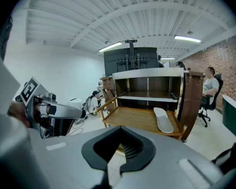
What is the distance between the camera and the spot at x=87, y=117, in cm?
Answer: 170.2 centimetres.
I'm trying to tell which is farther from the camera, the spot at x=86, y=76 or the spot at x=158, y=64.
Answer: The spot at x=86, y=76.
Looking at this photo, what's the depth of the spot at x=150, y=60, in cm?
Answer: 106.4 centimetres.
